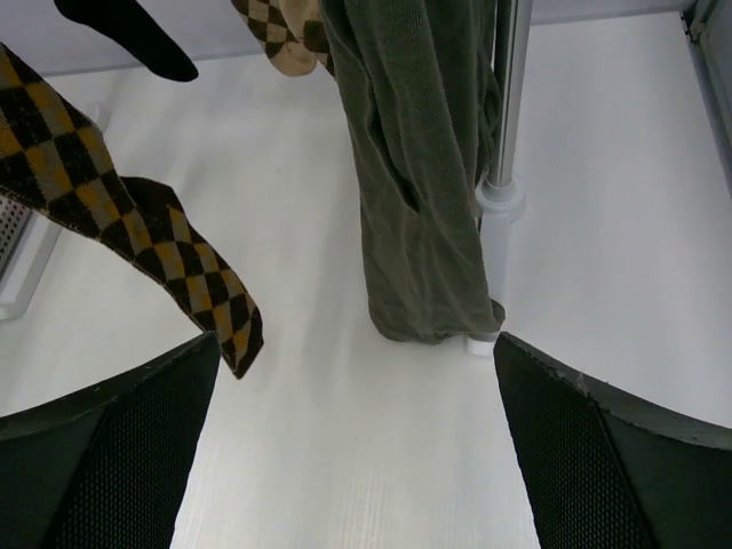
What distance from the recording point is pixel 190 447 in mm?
125

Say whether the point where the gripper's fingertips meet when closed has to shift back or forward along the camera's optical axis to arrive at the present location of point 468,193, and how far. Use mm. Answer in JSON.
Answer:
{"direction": "forward", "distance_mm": 43}

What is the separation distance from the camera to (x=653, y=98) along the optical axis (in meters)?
0.53

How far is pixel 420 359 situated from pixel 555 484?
13.67 inches

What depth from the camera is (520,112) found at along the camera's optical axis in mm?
558

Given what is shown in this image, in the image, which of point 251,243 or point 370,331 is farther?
point 251,243

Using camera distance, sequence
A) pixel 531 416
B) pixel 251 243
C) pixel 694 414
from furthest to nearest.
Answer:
pixel 251 243
pixel 694 414
pixel 531 416

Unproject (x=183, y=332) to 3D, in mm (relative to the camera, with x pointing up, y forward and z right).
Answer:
(-63, 519, -212)

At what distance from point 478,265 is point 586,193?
321mm

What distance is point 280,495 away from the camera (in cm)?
41.9

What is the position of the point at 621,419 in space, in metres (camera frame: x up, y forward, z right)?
(-0.025, 0.080, 0.046)

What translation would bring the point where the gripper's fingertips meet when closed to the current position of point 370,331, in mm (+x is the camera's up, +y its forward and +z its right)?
(-35, 324, 8)

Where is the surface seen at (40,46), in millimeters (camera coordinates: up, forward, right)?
(420, 803, -589)

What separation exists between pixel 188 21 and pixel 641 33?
67.1 cm

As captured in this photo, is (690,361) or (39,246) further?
(39,246)

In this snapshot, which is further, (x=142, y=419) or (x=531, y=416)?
(x=531, y=416)

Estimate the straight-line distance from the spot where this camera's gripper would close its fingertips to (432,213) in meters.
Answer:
0.08

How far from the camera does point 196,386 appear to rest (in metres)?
0.13

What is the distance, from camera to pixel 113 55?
2.624ft

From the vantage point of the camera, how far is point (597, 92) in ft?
1.80

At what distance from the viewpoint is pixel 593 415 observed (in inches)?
3.41

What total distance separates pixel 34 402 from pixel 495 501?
1.702 ft

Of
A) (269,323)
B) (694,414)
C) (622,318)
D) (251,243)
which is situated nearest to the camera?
(694,414)

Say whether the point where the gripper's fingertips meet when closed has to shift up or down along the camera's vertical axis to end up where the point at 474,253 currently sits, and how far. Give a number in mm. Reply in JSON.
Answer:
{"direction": "up", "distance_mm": 33}

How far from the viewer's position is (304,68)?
22.37 inches

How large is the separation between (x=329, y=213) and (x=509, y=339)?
0.43 metres

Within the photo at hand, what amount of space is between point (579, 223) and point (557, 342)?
13.7 centimetres
